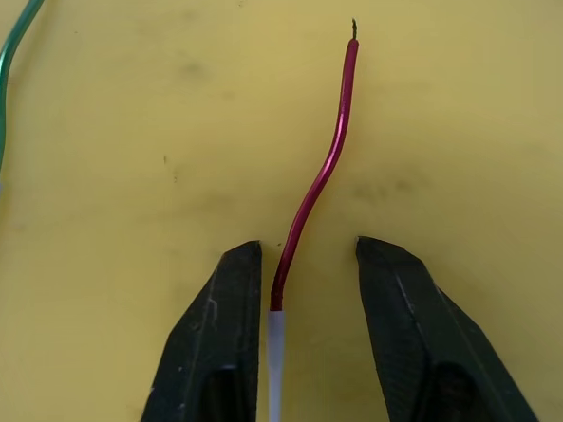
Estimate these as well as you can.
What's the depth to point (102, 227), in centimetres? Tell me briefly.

Point (102, 227) lies at roughly 10.6cm from the camera.

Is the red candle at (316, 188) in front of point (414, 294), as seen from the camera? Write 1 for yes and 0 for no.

0

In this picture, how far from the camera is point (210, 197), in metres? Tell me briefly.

The range from the camera to point (210, 197) is 0.105m.

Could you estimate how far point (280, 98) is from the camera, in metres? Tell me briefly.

Measured from the camera, point (280, 98) is 0.106m away.

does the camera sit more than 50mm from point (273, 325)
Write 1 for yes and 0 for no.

1

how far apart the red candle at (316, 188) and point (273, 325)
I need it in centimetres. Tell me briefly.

Going straight from the red candle at (316, 188) to point (273, 325) covers 3.8cm.

